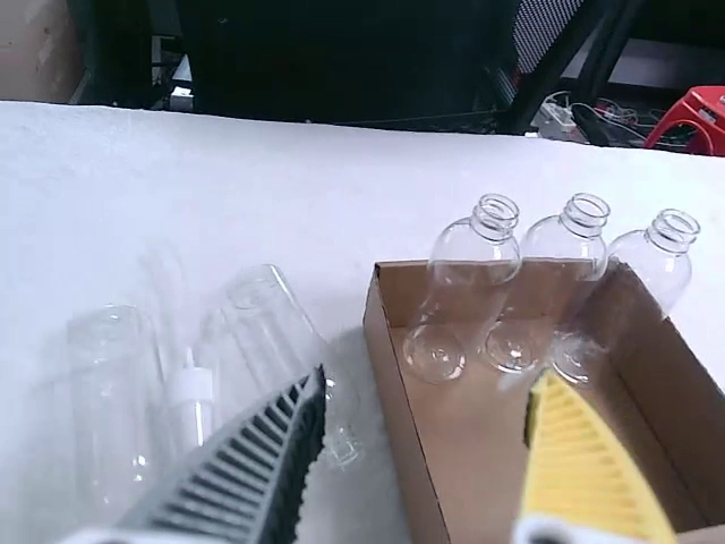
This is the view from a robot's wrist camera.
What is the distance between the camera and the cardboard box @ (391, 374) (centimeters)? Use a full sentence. The depth of the cardboard box @ (391, 374) is 25.1 centimeters.
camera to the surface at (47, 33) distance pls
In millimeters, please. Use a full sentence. In this image, the depth of the surface at (47, 33) is roughly 1137 millimeters.
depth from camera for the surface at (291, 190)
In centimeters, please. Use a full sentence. From the viewpoint of this photo, the surface at (291, 190) is 39.9 centimeters away.
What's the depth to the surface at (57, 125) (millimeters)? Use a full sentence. In camera coordinates, the surface at (57, 125) has a depth of 415 millimeters.
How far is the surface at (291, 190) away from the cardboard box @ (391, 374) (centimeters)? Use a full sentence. The surface at (291, 190) and the cardboard box @ (391, 374) sit about 20.0 centimeters from each other.
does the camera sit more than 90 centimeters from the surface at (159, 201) No
